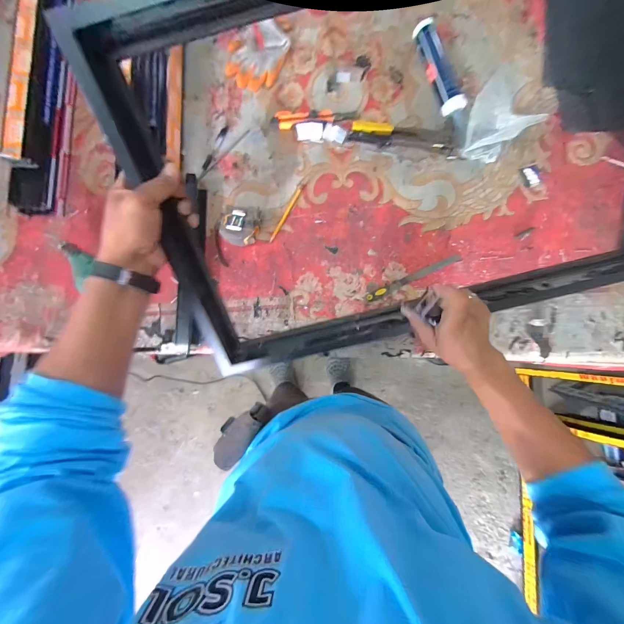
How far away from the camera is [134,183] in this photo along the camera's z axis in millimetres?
324

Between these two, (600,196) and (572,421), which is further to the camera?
(572,421)

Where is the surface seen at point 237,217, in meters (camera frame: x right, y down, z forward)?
(-0.159, -0.202, 0.614)

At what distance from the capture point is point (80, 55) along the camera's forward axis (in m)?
0.271

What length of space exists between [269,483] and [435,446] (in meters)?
1.195

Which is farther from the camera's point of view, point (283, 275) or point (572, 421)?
point (572, 421)

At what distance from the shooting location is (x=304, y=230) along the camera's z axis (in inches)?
26.07

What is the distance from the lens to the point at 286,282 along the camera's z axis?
0.652m

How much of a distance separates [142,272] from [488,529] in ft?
5.503

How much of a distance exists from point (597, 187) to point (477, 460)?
116.0cm

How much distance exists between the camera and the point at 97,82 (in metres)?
0.286

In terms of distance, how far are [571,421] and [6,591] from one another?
1.694 metres

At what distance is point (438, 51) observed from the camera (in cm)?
65.2

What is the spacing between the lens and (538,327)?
0.618m

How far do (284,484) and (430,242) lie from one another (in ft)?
1.868

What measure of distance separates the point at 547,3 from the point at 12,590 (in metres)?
1.312

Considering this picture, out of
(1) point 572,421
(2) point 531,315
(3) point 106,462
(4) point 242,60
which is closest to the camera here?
(3) point 106,462

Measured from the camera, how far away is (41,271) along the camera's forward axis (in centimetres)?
67.0

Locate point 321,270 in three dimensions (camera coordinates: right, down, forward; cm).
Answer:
(2.2, -9.3, 64.7)

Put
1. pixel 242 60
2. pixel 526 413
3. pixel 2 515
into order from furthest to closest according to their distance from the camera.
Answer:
pixel 242 60, pixel 526 413, pixel 2 515

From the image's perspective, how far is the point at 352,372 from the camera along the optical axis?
1.392 metres

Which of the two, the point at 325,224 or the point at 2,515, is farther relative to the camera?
the point at 325,224

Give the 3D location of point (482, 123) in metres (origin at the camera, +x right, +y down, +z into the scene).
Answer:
(0.366, -0.407, 0.619)
